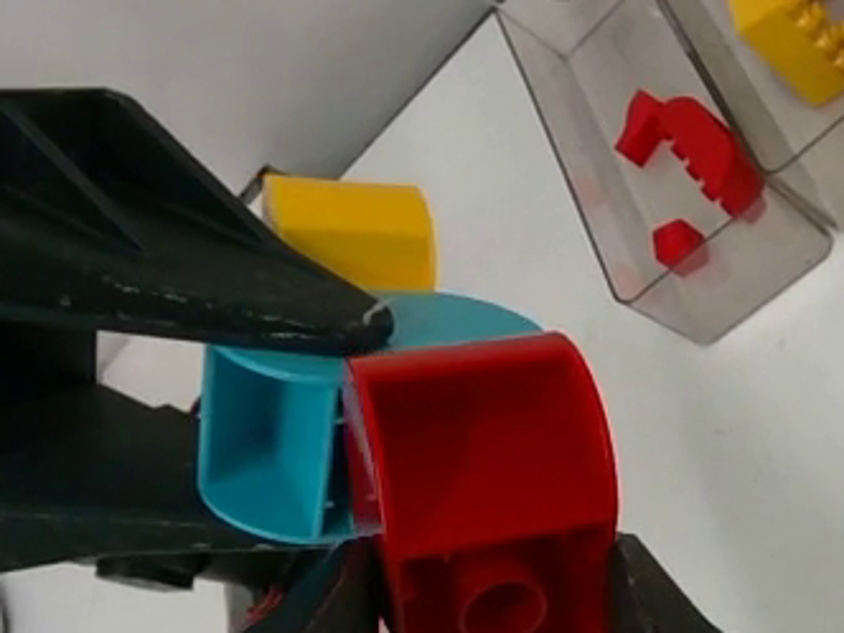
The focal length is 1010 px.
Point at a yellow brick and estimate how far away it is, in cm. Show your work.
Pixel: (369, 232)
Endpoints: (272, 226), (434, 241)
Size in pixels = √((434 - 272)² + (241 - 226)²) = 163 px
Real size ≈ 3.1 cm
Distance from the camera = focal length · real size / size in pixels = 1010 · 3.1 / 163 = 19.2 cm
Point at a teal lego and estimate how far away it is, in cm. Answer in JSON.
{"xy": [268, 415], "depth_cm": 17.4}
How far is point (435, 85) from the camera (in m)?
0.663
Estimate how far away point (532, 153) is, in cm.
57.6
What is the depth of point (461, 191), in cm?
61.3
